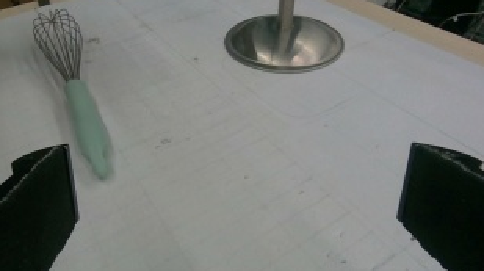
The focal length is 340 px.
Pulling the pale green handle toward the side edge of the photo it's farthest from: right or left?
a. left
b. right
b. right
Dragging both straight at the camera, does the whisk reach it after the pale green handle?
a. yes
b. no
a. yes
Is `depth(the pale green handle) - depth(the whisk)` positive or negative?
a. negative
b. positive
a. negative
